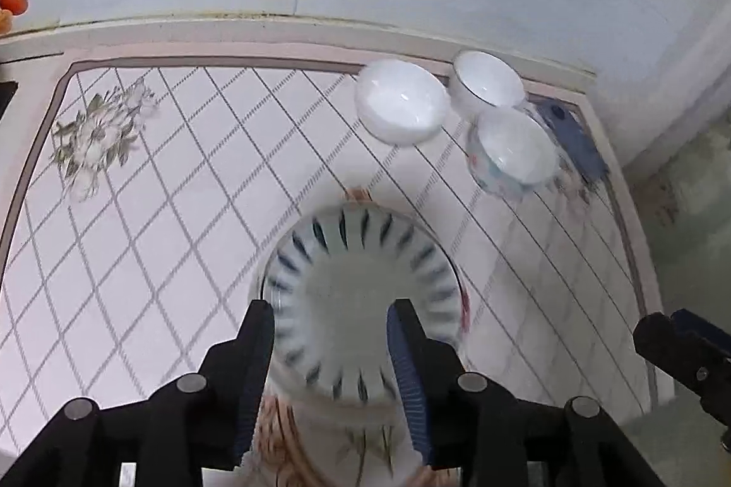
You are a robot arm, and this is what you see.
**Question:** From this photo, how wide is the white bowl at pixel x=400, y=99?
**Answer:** approx. 10.9 cm

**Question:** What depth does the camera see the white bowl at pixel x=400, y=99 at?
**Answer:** approx. 43.9 cm

